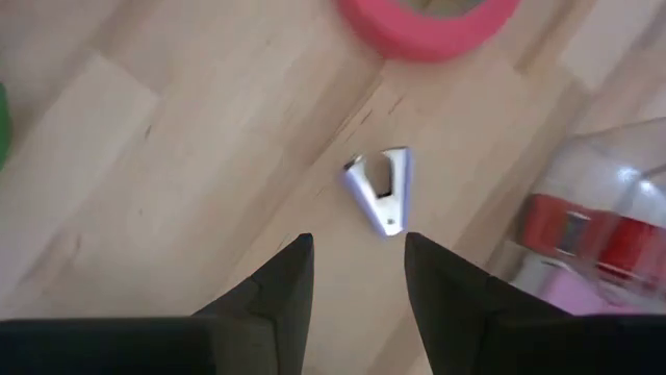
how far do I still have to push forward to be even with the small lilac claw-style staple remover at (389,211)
9.7 cm
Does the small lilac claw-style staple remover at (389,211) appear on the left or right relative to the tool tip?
right
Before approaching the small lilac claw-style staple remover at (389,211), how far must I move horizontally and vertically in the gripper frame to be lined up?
2.6 cm right / 3.1 cm down
